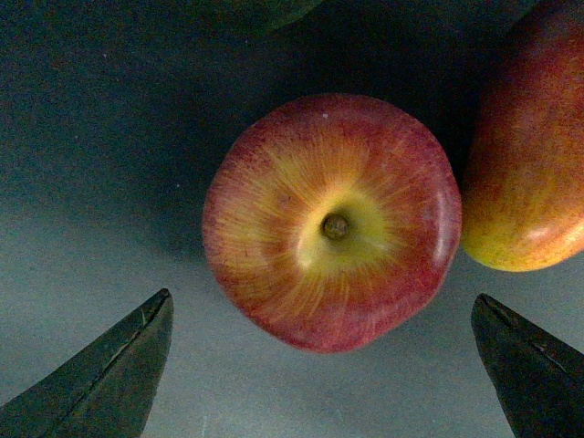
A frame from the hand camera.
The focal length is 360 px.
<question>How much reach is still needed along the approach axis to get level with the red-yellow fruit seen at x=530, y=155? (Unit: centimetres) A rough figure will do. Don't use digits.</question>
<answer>Four centimetres.</answer>
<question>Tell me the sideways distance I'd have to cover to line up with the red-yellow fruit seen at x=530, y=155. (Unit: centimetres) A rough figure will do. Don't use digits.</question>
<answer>Right by seven centimetres.</answer>
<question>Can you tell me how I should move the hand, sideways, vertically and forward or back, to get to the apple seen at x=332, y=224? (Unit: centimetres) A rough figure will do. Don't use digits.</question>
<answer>Right by zero centimetres, up by two centimetres, forward by one centimetre.</answer>
